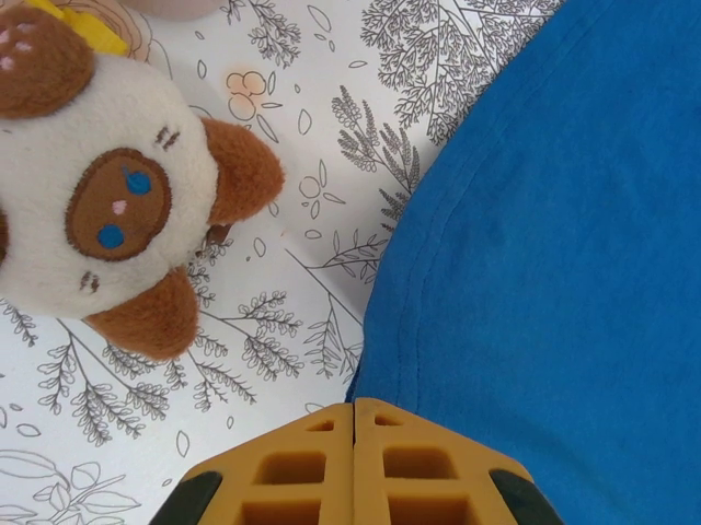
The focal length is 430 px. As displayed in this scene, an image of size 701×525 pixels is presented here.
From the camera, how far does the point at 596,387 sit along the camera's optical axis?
22.1 cm

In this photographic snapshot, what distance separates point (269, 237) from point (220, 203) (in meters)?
0.04

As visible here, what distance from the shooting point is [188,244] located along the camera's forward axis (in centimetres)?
12.2

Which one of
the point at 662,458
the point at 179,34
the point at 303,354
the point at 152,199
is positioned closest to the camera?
the point at 152,199

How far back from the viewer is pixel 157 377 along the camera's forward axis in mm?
149

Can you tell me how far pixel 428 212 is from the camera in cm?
18.0

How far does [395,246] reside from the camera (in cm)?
17.8

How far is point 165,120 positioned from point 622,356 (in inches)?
9.38

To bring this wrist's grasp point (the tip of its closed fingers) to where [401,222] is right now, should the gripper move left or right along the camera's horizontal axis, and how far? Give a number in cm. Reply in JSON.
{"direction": "right", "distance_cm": 2.1}

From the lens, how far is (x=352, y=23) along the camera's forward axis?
0.16 m

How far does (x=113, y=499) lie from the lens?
0.15 meters

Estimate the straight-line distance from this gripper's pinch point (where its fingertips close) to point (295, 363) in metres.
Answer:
0.08

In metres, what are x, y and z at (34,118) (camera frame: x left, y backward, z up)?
(0.072, -0.098, 0.033)

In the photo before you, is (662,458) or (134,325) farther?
(662,458)

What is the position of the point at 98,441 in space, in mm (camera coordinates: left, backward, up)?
(84, -144, -60)

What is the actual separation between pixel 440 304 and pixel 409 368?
0.03m

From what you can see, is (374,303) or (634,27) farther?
(634,27)

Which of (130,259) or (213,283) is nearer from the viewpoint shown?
(130,259)

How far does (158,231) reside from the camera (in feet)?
0.38

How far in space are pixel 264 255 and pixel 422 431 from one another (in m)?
0.10

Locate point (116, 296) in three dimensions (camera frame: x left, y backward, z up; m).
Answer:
(0.062, -0.115, -0.009)

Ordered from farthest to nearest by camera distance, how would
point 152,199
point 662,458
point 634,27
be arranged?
point 662,458 > point 634,27 > point 152,199

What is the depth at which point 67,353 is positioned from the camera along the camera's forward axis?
13.8 centimetres

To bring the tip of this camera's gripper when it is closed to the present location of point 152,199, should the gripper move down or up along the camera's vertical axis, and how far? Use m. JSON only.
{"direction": "up", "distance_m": 0.051}

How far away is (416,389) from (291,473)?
0.12 metres

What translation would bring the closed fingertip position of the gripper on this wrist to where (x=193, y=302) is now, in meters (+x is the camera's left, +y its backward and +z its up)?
(0.048, -0.036, 0.023)

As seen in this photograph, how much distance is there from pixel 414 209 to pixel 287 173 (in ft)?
0.18
